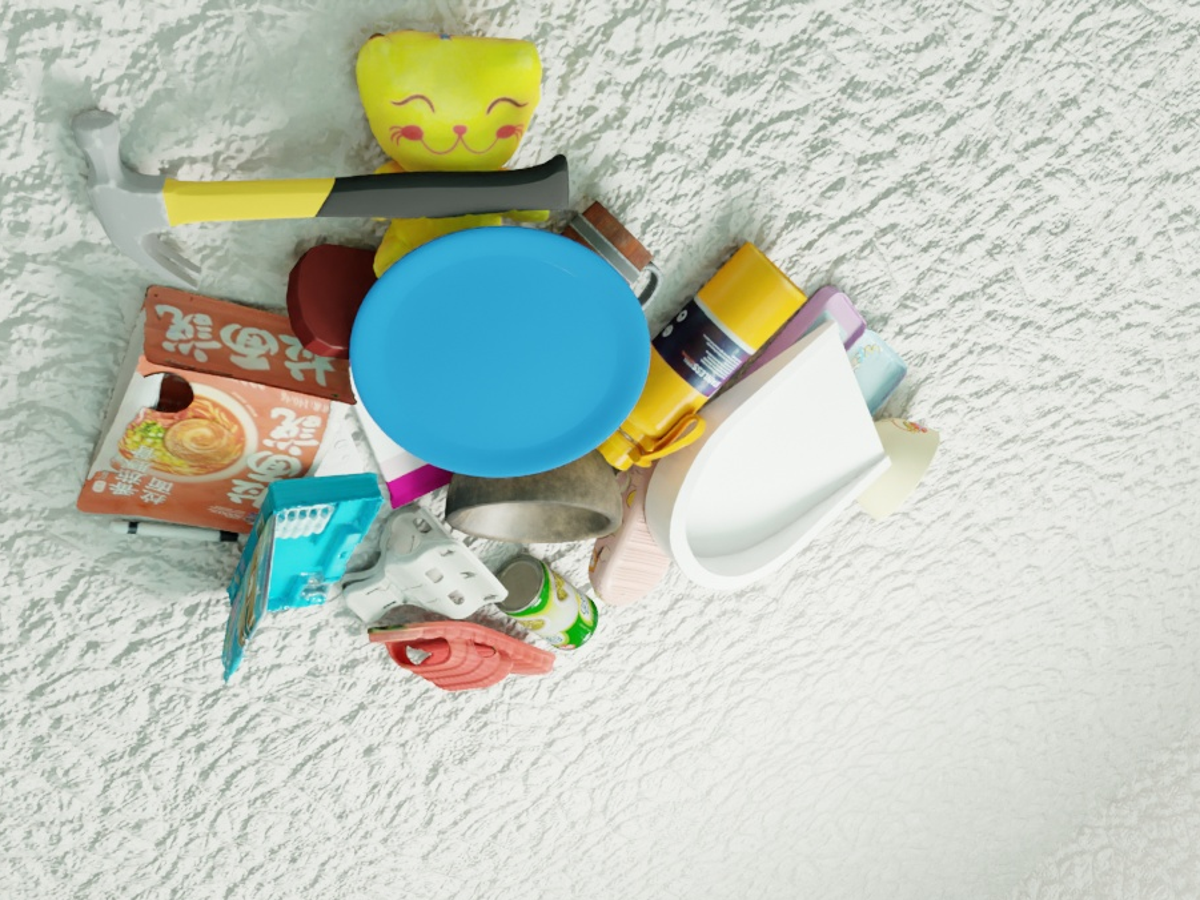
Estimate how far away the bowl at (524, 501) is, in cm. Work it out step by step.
Edge pixels: (445, 519), (622, 491)
True span parallel to the image plane ≈ 16.4 cm
Span in the image = √((622 - 445)² + (519 - 491)²) = 179 px
Focal length ≈ 1220 px
Depth = focal length · true span / span in the image = 1220 · 16.4 / 179 = 111.8 cm
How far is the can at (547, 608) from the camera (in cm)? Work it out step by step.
Edge pixels: (501, 567), (588, 639)
True span parallel to the image plane ≈ 11.9 cm
Span in the image = √((588 - 501)² + (639 - 567)²) = 113 px
Depth = focal length · true span / span in the image = 1220 · 11.9 / 113 = 128.5 cm
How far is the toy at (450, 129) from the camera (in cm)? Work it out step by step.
Edge pixels: (377, 34), (377, 276)
True span parallel to the image plane ≈ 17.6 cm
Span in the image = 276 - 34 = 242 px
Depth = focal length · true span / span in the image = 1220 · 17.6 / 242 = 88.7 cm
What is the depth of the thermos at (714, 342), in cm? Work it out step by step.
Edge pixels: (773, 263), (612, 466)
True span parallel to the image plane ≈ 23.8 cm
Span in the image = √((773 - 612)² + (466 - 263)²) = 259 px
Depth = focal length · true span / span in the image = 1220 · 23.8 / 259 = 112.1 cm
